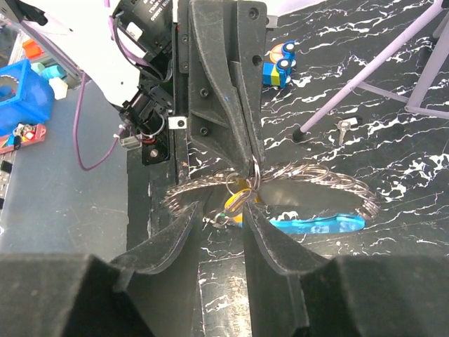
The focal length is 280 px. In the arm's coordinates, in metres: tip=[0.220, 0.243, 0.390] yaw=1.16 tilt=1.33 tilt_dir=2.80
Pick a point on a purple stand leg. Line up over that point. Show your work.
Purple stand leg: pixel (429, 17)
Where the gripper would land: (279, 275)
Error right in the picture ≈ 0.224 m
Error up in the picture ≈ 0.268 m
Picture right, in the arm's axes = (cos(yaw), sin(yaw)) = (cos(1.16), sin(1.16)) = (0.399, 0.917)
Picture up, in the arm's axes = (-sin(yaw), cos(yaw)) = (-0.917, 0.399)
Move = error right × picture right + error up × picture up = 0.224 × (0.399, 0.917) + 0.268 × (-0.917, 0.399) = (-0.156, 0.312) m
New position = tip + move = (0.220, 0.243) + (-0.156, 0.312) = (0.064, 0.555) m
Distance to move = √((-0.156)² + 0.312²) = 0.349 m
Lined up already (within 0.02 m)? 0.349 ≥ 0.02, so no
